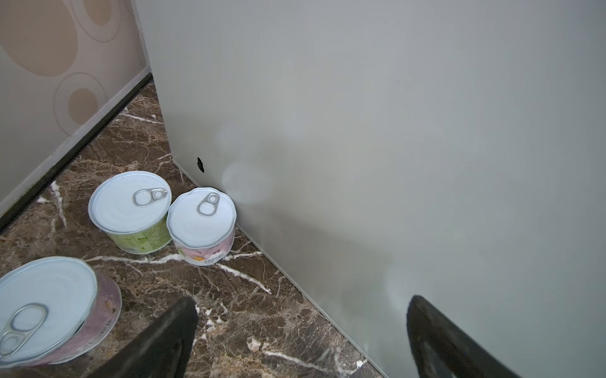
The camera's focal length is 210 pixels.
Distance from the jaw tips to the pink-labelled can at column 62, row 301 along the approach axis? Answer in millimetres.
61 millimetres

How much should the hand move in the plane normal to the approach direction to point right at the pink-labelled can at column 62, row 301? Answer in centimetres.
20 centimetres left, 7 centimetres down

